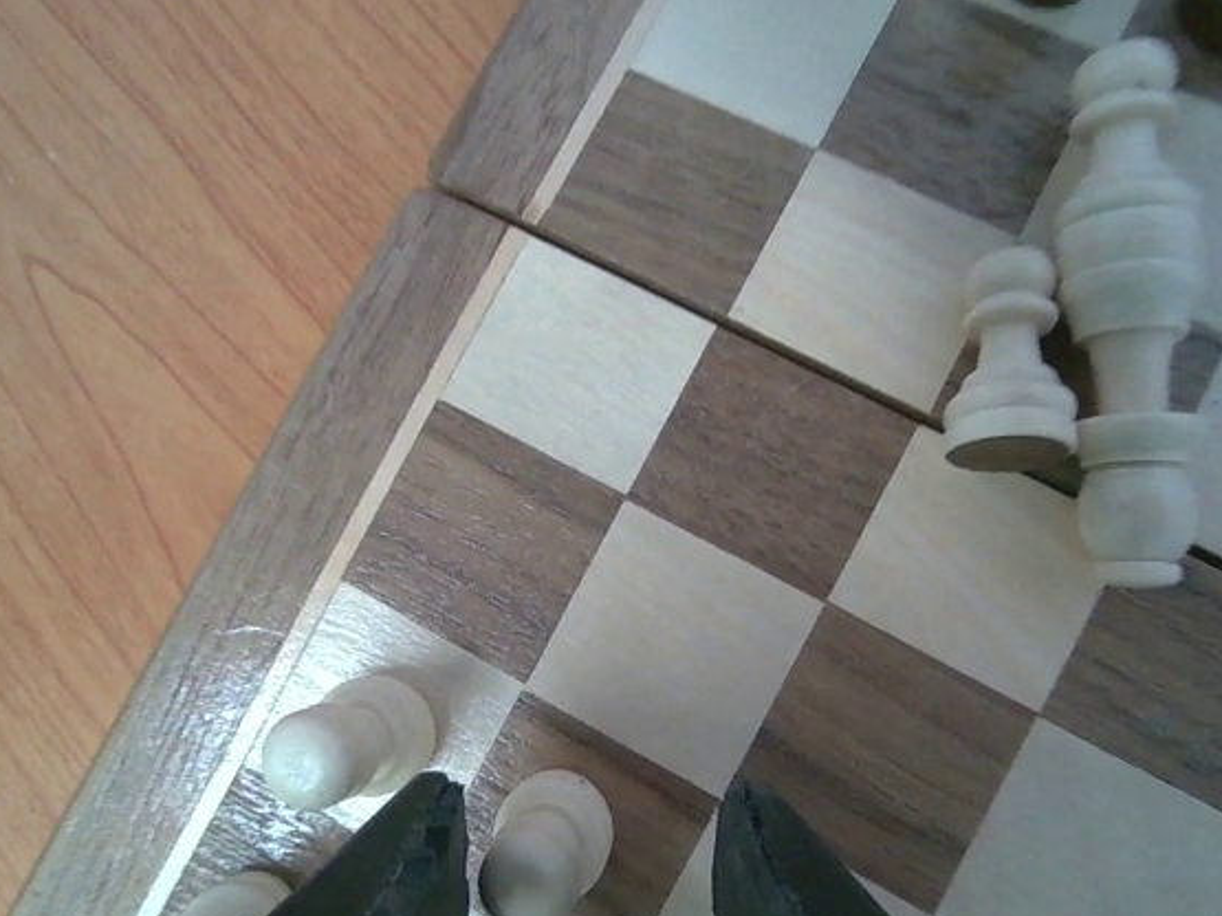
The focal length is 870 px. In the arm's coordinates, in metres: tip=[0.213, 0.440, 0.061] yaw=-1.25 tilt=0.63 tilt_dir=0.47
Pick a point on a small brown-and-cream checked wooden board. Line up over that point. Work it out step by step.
Small brown-and-cream checked wooden board: pixel (663, 540)
Spot straight below the gripper: (618, 781)
Offset right in the image ≈ 0.007 m
Offset up in the image ≈ 0.033 m
Image right, in the arm's axes = (cos(yaw), sin(yaw)) = (cos(-1.25), sin(-1.25)) = (0.315, -0.949)
Image up, in the arm's axes = (-sin(yaw), cos(yaw)) = (0.949, 0.315)
Move = offset right · image right + offset up · image up = 0.007 · (0.315, -0.949) + 0.033 · (0.949, 0.315) = (0.034, 0.004) m
Goal = tip + move = (0.213, 0.440) + (0.034, 0.004) = (0.247, 0.444) m
Distance to move = √(0.034² + 0.004²) = 0.034 m
Lined up to begin with (within 0.02 m)? 0.034 ≥ 0.02, so no
